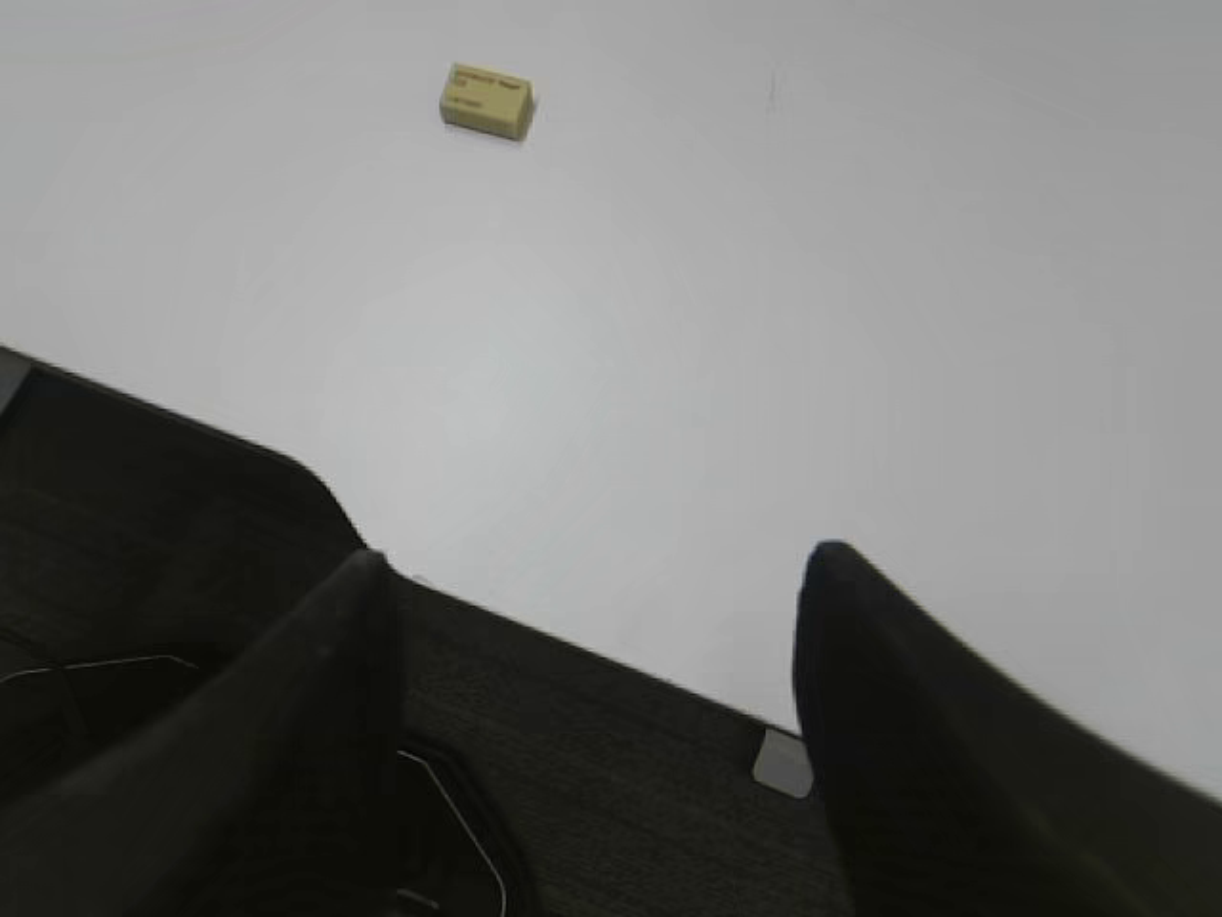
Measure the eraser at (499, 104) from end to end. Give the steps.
True span ~ 3.5 cm
Edges: (443, 90), (532, 113)
Span in the image = sqrt((532 - 443)**2 + (113 - 90)**2) = 92 px
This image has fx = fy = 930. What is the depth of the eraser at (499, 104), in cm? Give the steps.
Depth = focal length * true span / span in the image = 930 * 3.5 / 92 = 35.4 cm
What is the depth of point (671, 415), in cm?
33.0
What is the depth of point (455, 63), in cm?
36.7
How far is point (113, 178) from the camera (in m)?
0.359
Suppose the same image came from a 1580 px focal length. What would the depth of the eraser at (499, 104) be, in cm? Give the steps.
Depth = focal length * true span / span in the image = 1580 * 3.5 / 92 = 60.1 cm
